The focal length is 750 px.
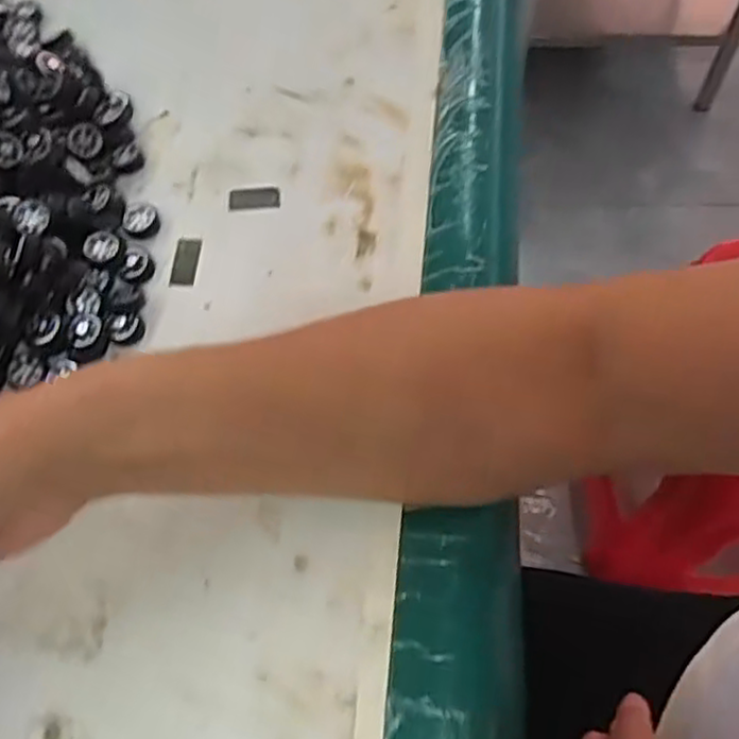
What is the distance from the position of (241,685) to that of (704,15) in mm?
1511

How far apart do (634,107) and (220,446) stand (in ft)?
4.179

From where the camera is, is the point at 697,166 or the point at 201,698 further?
the point at 697,166

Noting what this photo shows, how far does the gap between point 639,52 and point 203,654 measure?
52.89 inches

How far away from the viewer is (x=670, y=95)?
1.388m

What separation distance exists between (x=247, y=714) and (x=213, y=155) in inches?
11.19

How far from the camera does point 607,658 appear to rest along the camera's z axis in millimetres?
489

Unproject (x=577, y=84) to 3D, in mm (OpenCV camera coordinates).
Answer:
(357, -490, 1289)

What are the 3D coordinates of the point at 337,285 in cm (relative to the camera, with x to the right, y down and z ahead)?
(-1.6, -4.3, 37.8)

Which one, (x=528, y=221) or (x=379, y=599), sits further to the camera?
(x=528, y=221)

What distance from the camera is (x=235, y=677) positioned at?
1.019 feet

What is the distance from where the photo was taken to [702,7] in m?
1.399

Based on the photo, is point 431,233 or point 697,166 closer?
point 431,233

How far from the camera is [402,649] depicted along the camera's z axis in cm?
31.0

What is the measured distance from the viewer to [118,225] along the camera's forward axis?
15.43 inches

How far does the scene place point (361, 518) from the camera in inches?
12.76

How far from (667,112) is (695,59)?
102 millimetres

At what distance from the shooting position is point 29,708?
311 millimetres

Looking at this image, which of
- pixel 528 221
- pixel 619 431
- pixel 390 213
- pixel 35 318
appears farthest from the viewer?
pixel 528 221

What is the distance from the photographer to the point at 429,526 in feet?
1.087

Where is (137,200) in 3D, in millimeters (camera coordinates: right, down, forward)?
(-125, -91, 404)

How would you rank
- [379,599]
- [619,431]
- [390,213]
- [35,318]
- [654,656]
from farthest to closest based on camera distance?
1. [654,656]
2. [390,213]
3. [35,318]
4. [379,599]
5. [619,431]

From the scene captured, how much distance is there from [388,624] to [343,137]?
257 millimetres
